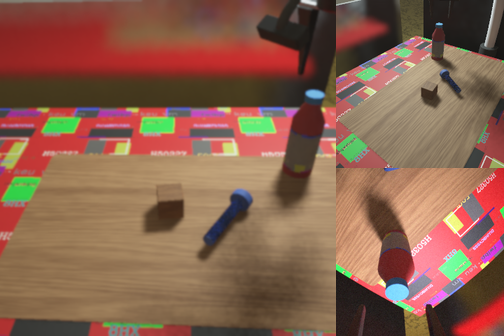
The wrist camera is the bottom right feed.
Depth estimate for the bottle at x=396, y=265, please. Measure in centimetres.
18.0cm
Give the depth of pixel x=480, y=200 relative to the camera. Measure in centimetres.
29.3cm
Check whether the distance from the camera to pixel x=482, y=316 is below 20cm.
no
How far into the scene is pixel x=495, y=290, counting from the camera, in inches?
17.5in
